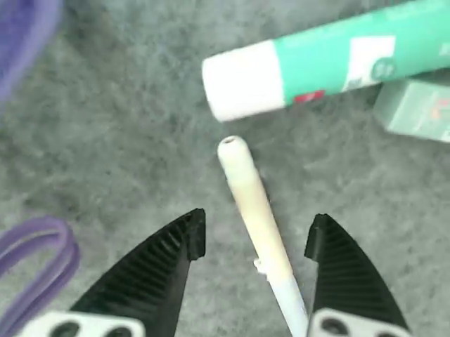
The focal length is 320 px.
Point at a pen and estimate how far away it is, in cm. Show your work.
Pixel: (256, 203)
Opposite edges: (252, 241), (279, 232)
Size in the image = sqrt((279 - 252)^2 + (241 - 232)^2) = 28 px
Real size ≈ 1.2 cm
Distance = focal length * real size / size in the image = 320 * 1.2 / 28 = 13.7 cm
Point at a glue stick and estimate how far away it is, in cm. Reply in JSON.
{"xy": [316, 67], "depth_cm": 8.6}
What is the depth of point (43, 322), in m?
0.071
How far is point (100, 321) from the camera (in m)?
0.073
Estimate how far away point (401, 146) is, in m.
0.117
